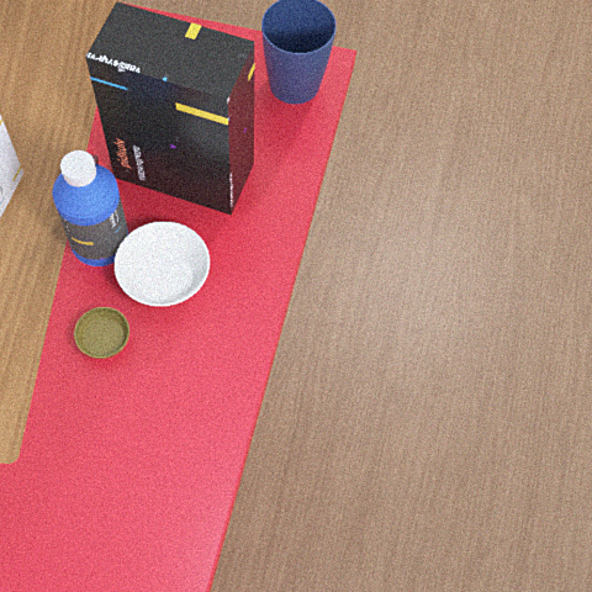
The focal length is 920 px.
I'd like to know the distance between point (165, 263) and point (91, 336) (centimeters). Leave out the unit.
11
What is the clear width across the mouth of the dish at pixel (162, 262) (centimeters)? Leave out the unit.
9
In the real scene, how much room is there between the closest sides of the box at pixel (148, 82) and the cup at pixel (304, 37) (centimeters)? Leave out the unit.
8
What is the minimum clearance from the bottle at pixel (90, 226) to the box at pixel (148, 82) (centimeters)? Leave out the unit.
4
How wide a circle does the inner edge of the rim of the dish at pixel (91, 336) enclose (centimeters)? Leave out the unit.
5
